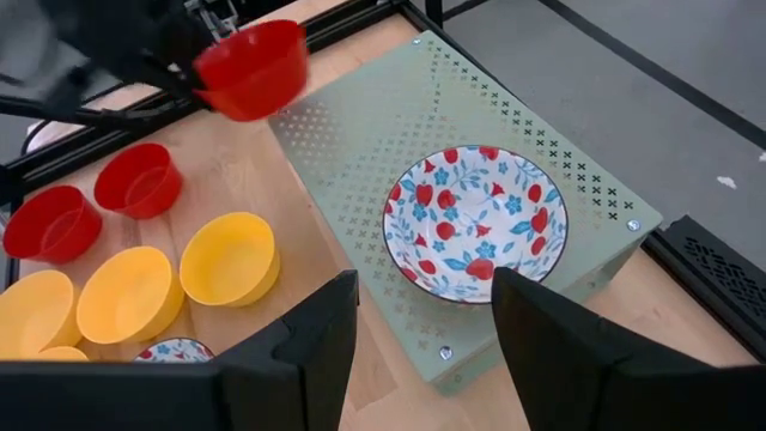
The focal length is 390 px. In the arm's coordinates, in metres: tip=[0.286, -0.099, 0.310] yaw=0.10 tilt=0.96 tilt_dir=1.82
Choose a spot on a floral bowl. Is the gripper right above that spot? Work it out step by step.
Floral bowl: pixel (475, 224)
Spot straight below the gripper: (462, 417)
Error right in the picture ≈ 0.028 m
Error up in the picture ≈ 0.120 m
Picture right, in the arm's axes = (cos(yaw), sin(yaw)) = (cos(0.10), sin(0.10)) = (0.995, 0.100)
Picture up, in the arm's axes = (-sin(yaw), cos(yaw)) = (-0.100, 0.995)
Move = error right · picture right + error up · picture up = 0.028 · (0.995, 0.100) + 0.120 · (-0.100, 0.995) = (0.016, 0.122) m
Target = tip + move = (0.286, -0.099) + (0.016, 0.122) = (0.302, 0.023) m
Distance to move = √(0.016² + 0.122²) = 0.123 m
Lined up (within 0.02 m)? 0.123 ≥ 0.02, so no
